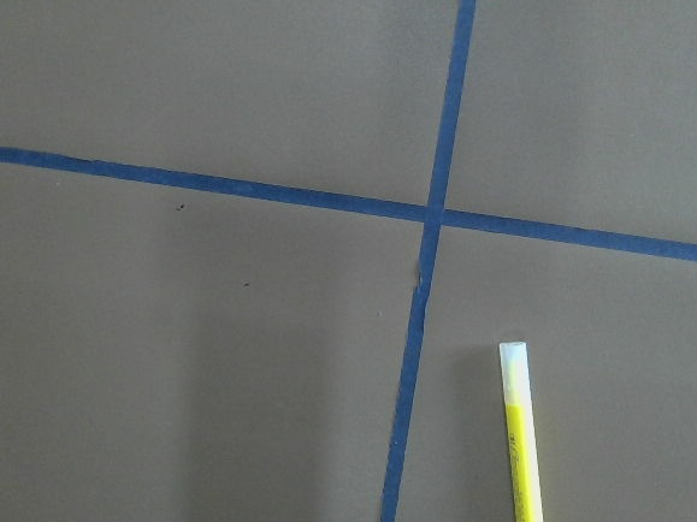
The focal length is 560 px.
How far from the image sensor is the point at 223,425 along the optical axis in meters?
0.356

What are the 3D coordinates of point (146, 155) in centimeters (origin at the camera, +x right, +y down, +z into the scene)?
(-13.0, -6.8, 35.7)

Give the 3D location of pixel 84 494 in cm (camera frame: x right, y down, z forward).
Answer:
(-17.2, 15.3, 36.3)

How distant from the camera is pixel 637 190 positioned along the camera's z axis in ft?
1.104

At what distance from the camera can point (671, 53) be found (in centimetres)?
33.4

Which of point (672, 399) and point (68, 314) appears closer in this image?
point (672, 399)

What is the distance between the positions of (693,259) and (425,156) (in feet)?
0.567

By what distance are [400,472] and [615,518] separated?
13.4cm

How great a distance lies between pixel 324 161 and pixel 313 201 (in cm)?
2.6

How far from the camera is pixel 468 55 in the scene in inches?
13.47

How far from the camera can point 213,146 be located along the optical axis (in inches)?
13.93

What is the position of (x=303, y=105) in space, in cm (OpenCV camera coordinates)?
(-2.8, -9.8, 34.9)

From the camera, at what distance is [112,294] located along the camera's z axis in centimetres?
36.0

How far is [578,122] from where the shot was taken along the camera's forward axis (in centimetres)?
33.8

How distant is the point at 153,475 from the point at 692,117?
0.403m

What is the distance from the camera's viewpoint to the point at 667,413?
0.338m

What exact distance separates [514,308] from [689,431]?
0.128m

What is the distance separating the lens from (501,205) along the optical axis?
13.47 inches

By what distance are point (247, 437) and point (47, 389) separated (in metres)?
0.136

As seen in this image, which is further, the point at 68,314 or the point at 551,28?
the point at 68,314

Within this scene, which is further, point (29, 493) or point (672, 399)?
point (29, 493)
